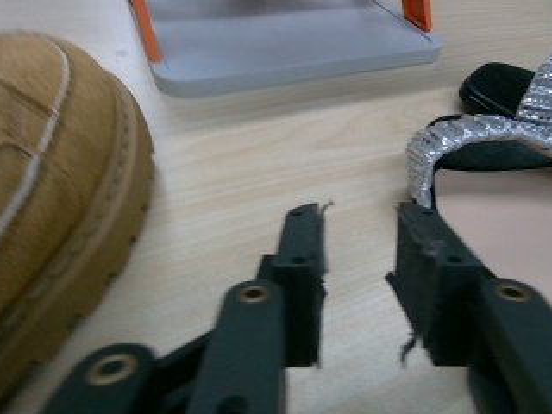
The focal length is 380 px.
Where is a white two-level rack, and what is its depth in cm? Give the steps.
Location: (292, 52)
Edge pixels: (147, 49), (440, 49)
Size in pixels = 440 − 147 = 293 px
Actual size ≈ 22.8 cm
Distance = focal length × actual size / size in pixels = 380 × 22.8 / 293 = 29.6 cm
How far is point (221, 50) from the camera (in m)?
0.264
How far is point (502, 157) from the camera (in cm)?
20.5
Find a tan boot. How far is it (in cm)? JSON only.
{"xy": [42, 173], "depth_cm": 11.2}
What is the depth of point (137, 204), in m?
0.158
